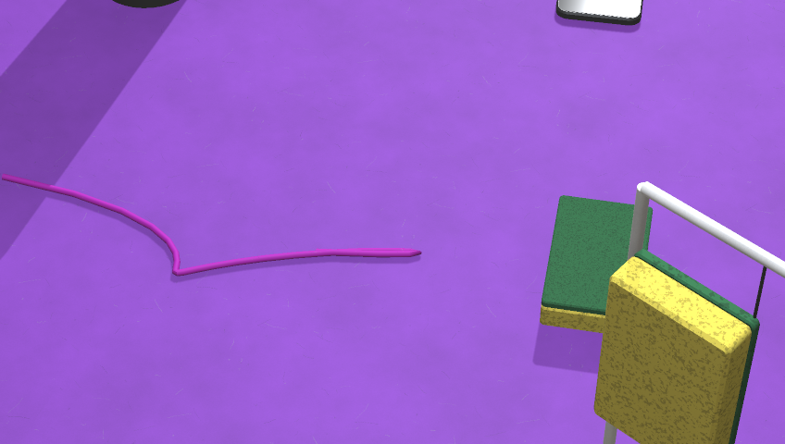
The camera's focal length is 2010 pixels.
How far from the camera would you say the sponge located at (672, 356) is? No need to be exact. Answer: The sponge located at (672, 356) sits 1.0 metres from the camera.
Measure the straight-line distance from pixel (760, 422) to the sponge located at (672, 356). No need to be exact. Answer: A string stretched from pixel (760, 422) to the sponge located at (672, 356) would measure 0.4 metres.
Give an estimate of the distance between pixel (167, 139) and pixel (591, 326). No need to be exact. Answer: The distance of pixel (167, 139) from pixel (591, 326) is about 0.4 metres.
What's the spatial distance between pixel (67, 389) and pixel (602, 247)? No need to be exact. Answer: The distance separating pixel (67, 389) and pixel (602, 247) is roughly 0.4 metres.
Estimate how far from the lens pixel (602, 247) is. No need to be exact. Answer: Looking through the camera, pixel (602, 247) is about 1.4 metres away.
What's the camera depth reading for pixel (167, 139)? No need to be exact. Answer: The depth of pixel (167, 139) is 1.5 metres.
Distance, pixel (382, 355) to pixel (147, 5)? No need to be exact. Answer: The Euclidean distance from pixel (382, 355) to pixel (147, 5) measures 0.4 metres.
